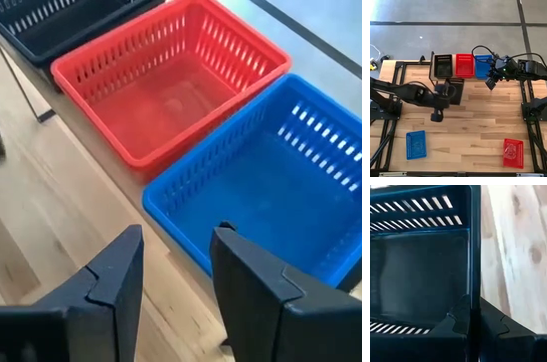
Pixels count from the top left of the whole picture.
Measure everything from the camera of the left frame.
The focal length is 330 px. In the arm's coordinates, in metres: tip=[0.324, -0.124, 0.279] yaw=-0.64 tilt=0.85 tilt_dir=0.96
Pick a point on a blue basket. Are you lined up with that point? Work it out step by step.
Blue basket: pixel (288, 172)
Going straight down, the gripper lands at: (165, 319)
Offset right in the image ≈ 0.104 m
Offset up in the image ≈ 0.102 m
Image right, in the arm's axes = (cos(yaw), sin(yaw)) = (cos(-0.64), sin(-0.64)) = (0.802, -0.597)
Image up, in the arm's axes = (-sin(yaw), cos(yaw)) = (0.597, 0.802)
Move = offset right · image right + offset up · image up = 0.104 · (0.802, -0.597) + 0.102 · (0.597, 0.802) = (0.144, 0.020) m
Target = tip + move = (0.324, -0.124) + (0.144, 0.020) = (0.468, -0.104) m
Length of the move = √(0.144² + 0.020²) = 0.145 m
Lined up (within 0.02 m)? 0.145 ≥ 0.02, so no
